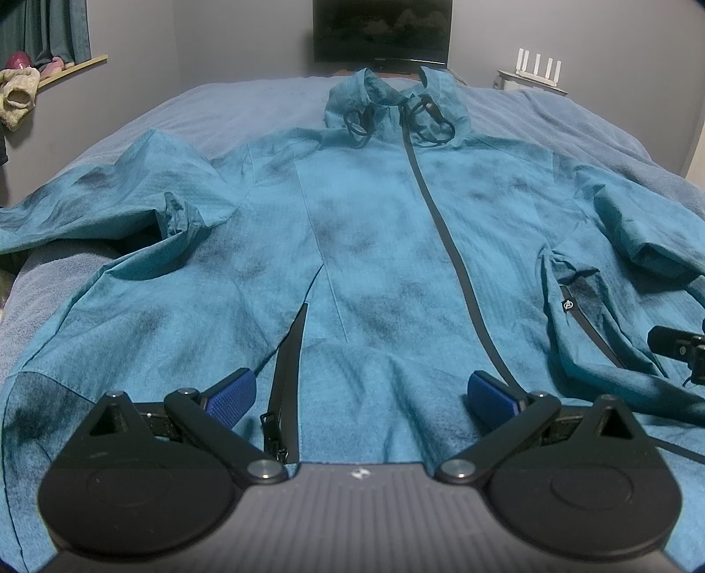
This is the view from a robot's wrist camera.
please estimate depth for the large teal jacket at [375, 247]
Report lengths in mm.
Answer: 384
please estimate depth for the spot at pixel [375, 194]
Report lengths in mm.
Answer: 460
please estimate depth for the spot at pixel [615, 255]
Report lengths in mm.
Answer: 344
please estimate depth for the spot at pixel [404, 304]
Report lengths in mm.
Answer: 326
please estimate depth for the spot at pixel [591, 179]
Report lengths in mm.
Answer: 444
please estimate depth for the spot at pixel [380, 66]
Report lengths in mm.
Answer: 1572
